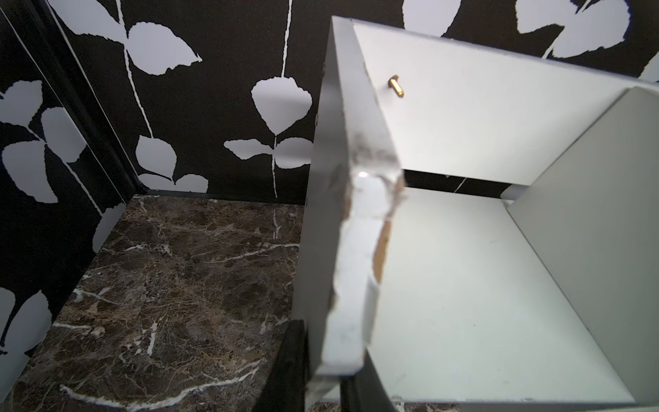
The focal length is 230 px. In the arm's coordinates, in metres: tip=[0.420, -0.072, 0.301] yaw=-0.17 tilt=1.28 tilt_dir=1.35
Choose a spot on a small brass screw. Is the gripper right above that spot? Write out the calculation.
Small brass screw: pixel (395, 87)
Going straight down, the gripper lands at: (324, 330)
Offset right in the image: about 0.033 m
Offset up in the image: about 0.112 m
Image right, in the arm's axes = (cos(yaw), sin(yaw)) = (cos(-0.17), sin(-0.17)) = (0.986, -0.169)
Image up, in the arm's axes = (-sin(yaw), cos(yaw)) = (0.169, 0.986)
Move = offset right * image right + offset up * image up = 0.033 * (0.986, -0.169) + 0.112 * (0.169, 0.986) = (0.051, 0.105) m
Target = tip + move = (0.420, -0.072) + (0.051, 0.105) = (0.471, 0.033) m
Distance to move = sqrt(0.051^2 + 0.105^2) = 0.117 m
Lined up (within 0.02 m)? 0.117 >= 0.02, so no
